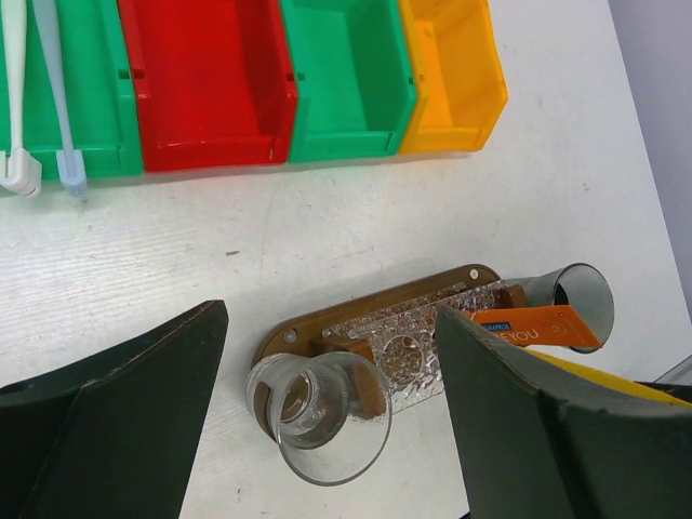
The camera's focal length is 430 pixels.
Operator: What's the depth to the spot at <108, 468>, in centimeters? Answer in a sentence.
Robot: The z-distance from the camera to the spot at <108, 468> is 7.8cm.
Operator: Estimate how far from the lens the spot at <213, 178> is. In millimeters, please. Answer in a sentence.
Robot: Relative to the camera, the spot at <213, 178> sits at a depth of 386mm.
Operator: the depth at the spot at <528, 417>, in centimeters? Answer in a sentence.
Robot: Seen from the camera, the spot at <528, 417> lies at a depth of 7.5cm.
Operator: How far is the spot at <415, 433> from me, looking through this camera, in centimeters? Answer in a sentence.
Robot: The distance between the lens and the spot at <415, 433> is 45.4cm.
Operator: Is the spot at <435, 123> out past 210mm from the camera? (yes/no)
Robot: Yes.
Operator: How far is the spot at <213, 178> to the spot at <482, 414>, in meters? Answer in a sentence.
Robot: The spot at <213, 178> and the spot at <482, 414> are 0.343m apart.
